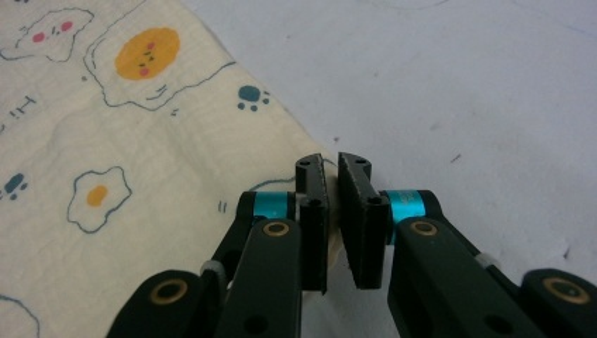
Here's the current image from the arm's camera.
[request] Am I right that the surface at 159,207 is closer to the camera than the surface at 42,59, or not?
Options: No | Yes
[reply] Yes
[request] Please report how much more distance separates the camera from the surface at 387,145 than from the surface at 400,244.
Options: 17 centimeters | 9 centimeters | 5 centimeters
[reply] 5 centimeters
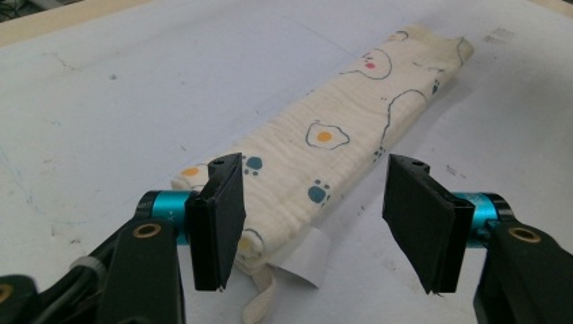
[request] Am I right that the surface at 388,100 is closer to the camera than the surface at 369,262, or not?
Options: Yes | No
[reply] No
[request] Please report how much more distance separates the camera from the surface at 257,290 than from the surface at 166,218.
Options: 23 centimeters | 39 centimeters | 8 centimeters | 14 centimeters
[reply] 8 centimeters
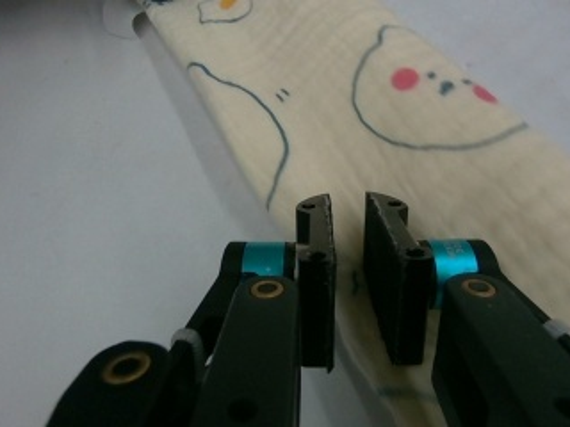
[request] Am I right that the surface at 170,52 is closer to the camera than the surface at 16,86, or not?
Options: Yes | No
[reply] Yes
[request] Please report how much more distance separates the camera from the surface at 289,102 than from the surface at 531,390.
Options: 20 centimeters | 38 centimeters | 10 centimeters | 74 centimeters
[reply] 10 centimeters
